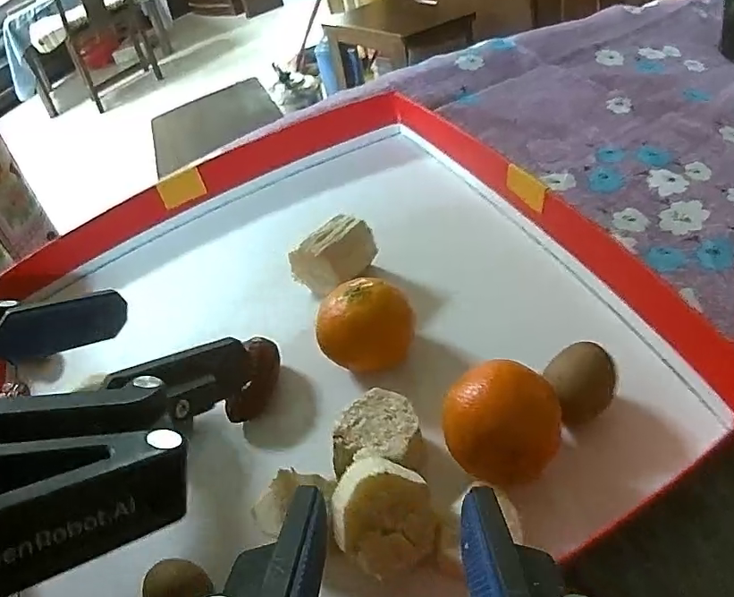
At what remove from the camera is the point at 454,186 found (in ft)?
0.89

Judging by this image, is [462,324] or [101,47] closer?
[462,324]

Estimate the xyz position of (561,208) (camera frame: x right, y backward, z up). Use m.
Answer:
(0.076, -0.208, 0.037)

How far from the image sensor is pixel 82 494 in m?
0.08

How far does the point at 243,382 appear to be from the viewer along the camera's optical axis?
0.551 ft

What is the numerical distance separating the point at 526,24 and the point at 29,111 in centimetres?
336.4

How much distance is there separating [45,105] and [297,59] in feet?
6.16

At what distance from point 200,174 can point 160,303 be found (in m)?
0.08

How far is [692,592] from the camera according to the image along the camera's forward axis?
4.75 inches

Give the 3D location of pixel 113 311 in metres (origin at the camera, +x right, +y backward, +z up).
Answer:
(-0.093, -0.189, -0.003)

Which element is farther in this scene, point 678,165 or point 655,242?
point 678,165

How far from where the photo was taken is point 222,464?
0.18m

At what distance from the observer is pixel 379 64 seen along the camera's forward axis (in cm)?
180.0

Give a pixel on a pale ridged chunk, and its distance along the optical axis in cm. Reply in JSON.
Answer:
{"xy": [383, 517], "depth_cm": 13.0}

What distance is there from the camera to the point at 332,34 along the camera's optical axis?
145.2 centimetres

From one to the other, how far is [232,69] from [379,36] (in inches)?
61.37

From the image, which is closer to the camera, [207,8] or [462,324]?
[462,324]

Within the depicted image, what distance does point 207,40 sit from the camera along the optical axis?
3118 mm
